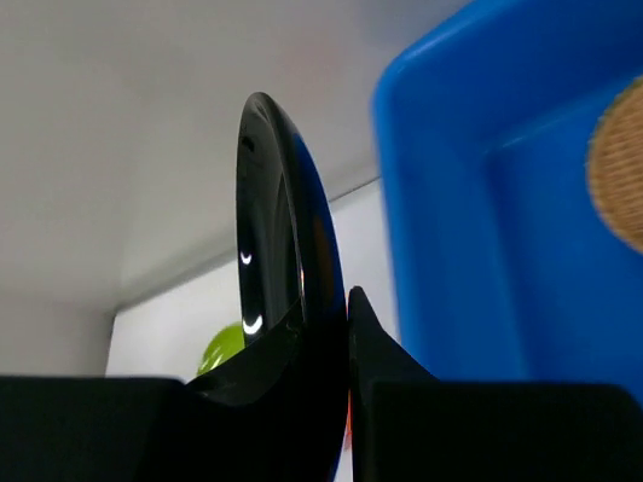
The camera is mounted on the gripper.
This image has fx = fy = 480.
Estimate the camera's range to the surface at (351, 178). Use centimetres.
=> 59.4
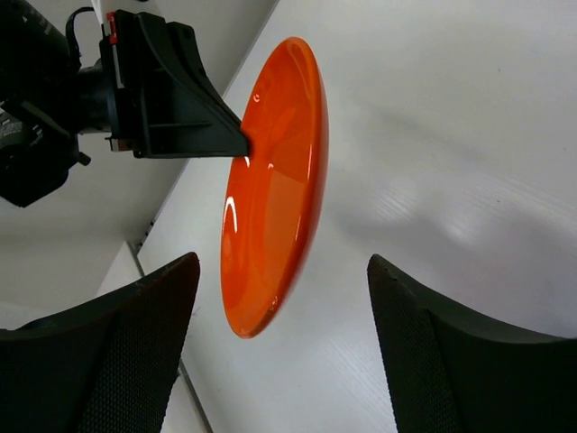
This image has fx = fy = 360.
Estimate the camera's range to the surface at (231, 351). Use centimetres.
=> 52.6
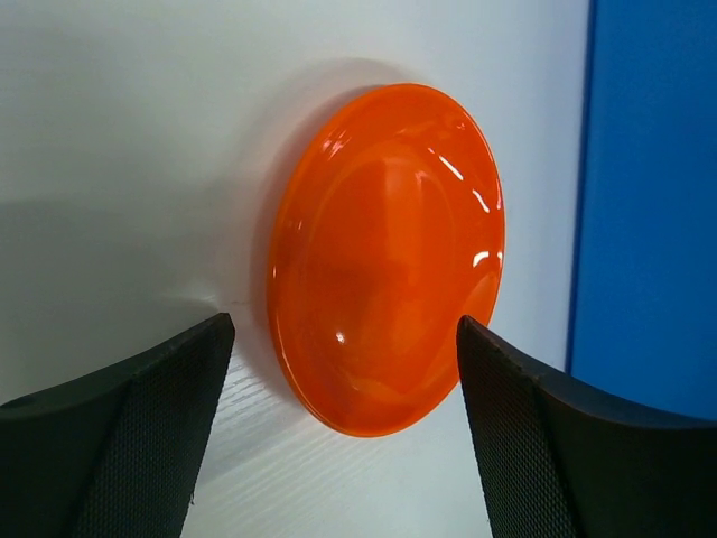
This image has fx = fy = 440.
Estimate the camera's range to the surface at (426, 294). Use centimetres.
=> 21.6
